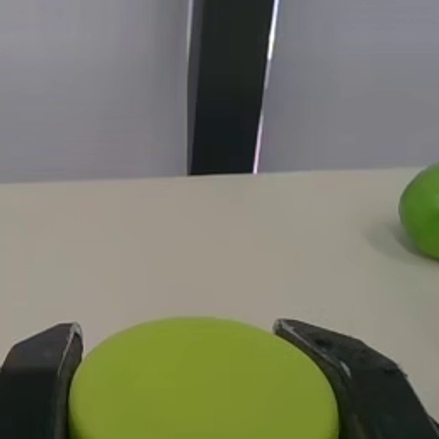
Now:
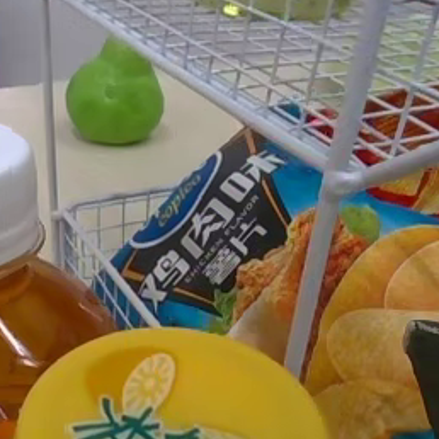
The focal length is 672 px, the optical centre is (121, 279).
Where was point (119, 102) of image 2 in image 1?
out of view
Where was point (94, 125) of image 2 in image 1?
out of view
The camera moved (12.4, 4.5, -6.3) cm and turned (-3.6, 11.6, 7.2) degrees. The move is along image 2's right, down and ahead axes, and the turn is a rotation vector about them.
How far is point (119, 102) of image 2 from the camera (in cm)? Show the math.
Same point in image 1: out of view, so can't triangulate
Estimated depth ≈ 48.2 cm
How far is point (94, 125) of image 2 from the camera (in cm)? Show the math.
Same point in image 1: out of view, so can't triangulate
Estimated depth ≈ 49.6 cm
